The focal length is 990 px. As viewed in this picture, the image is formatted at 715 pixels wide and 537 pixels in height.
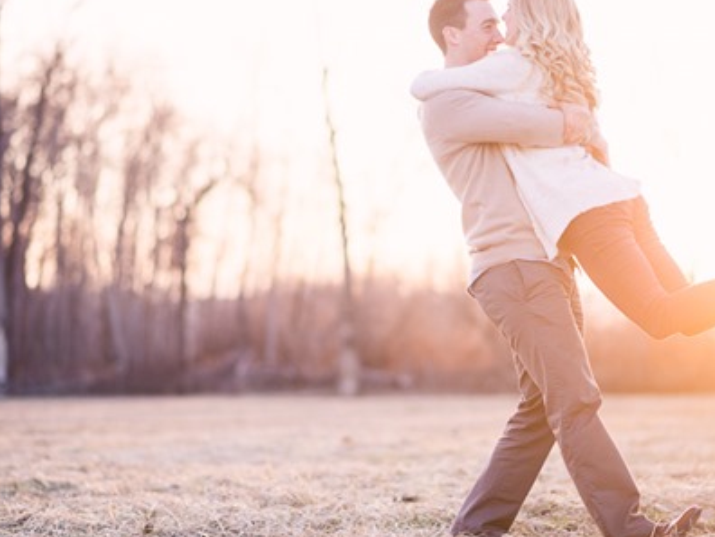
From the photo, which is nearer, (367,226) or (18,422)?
(18,422)

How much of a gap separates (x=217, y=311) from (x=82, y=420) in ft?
67.2

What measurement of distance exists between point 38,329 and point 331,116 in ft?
42.1

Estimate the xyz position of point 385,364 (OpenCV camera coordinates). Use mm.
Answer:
(774, 2638, 27322)

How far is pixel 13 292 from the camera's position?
2536 cm

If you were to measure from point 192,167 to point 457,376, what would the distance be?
39.2ft

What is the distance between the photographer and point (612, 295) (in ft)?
10.8

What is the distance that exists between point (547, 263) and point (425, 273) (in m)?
26.3

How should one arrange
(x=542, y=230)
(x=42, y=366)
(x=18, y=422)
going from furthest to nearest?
(x=42, y=366) > (x=18, y=422) > (x=542, y=230)

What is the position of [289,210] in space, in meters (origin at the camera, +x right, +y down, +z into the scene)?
(-2.21, -1.89, 32.50)

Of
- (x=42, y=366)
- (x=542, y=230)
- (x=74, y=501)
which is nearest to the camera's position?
(x=542, y=230)

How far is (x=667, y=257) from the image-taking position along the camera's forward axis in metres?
3.40

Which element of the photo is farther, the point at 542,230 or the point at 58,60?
the point at 58,60

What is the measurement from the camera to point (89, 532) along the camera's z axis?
12.2ft

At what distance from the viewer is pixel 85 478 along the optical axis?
5582mm

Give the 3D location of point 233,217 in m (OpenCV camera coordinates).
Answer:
(-4.19, -1.71, 33.67)

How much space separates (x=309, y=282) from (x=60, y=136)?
9.98 metres

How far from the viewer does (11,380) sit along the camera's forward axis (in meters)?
23.5

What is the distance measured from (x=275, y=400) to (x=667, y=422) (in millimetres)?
9931

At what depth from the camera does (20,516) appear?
13.3 feet

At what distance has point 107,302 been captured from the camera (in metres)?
33.0

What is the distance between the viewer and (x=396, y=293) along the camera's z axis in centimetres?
2935
